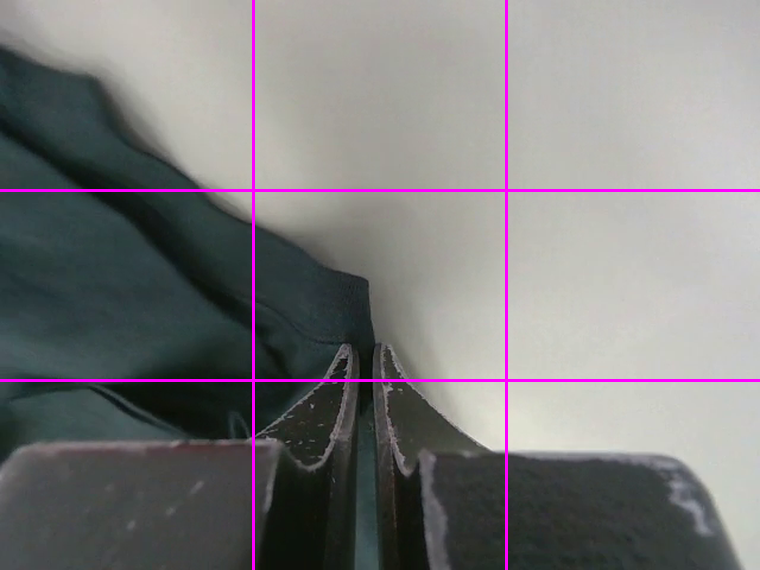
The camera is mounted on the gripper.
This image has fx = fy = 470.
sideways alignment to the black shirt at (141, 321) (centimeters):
left by 7.6
